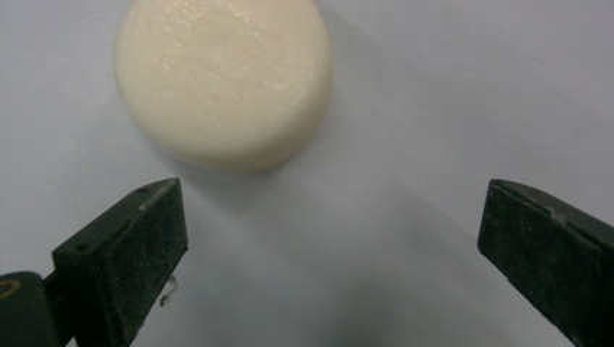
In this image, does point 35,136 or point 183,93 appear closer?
point 183,93

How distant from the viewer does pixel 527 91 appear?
120 mm

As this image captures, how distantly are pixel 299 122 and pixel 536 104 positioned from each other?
3.79 inches

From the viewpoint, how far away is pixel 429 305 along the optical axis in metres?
0.112

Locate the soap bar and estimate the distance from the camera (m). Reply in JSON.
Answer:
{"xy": [225, 80], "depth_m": 0.085}

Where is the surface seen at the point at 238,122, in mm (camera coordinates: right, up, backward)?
(-18, 14, -84)

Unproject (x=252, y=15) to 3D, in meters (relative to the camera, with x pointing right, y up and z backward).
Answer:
(-0.015, 0.044, -0.088)

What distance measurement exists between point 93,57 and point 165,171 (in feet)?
0.177

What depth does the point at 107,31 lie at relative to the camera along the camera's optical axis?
0.399 ft

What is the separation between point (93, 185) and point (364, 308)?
108mm

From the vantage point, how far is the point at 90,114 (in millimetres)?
118

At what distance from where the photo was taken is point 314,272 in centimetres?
11.3

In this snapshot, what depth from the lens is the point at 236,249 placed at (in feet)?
0.372

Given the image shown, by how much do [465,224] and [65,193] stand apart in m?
0.147

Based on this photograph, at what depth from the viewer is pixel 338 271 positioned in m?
0.113

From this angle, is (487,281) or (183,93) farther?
(487,281)

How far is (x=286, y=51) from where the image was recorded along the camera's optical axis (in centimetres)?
8.7

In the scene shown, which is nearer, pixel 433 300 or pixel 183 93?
pixel 183 93
